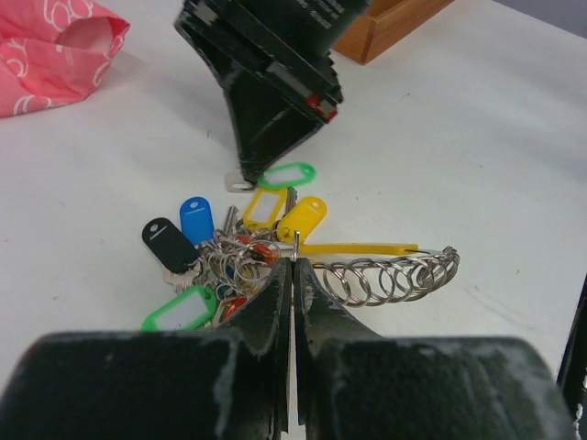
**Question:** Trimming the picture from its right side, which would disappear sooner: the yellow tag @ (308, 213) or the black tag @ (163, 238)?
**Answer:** the yellow tag

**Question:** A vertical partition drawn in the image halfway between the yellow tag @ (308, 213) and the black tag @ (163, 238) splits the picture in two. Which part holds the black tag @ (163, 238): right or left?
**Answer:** left

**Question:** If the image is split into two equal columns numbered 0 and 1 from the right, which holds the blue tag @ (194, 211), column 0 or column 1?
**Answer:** column 1

